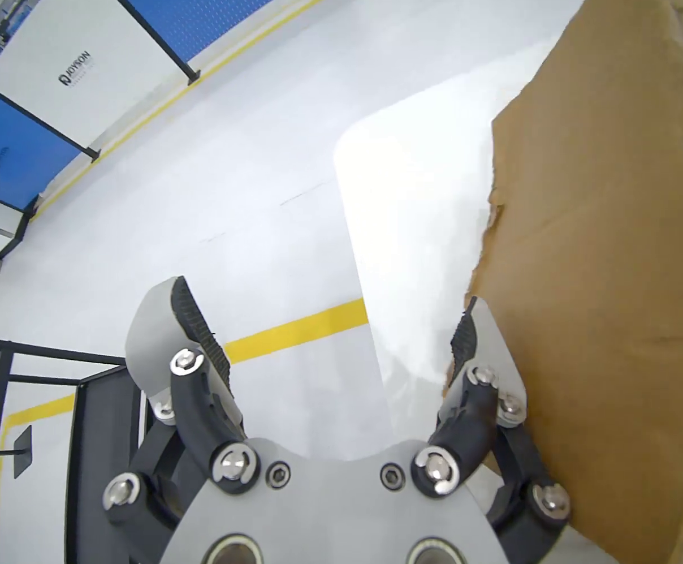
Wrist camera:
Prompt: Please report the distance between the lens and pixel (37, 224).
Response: About 253.8 centimetres.

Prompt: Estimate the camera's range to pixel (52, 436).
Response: About 135.5 centimetres.

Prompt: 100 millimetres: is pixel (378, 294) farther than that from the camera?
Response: Yes.

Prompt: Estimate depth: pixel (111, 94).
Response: About 221.3 centimetres.

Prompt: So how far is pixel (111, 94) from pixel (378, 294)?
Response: About 332.4 centimetres.

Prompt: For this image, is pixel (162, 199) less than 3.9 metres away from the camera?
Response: Yes.

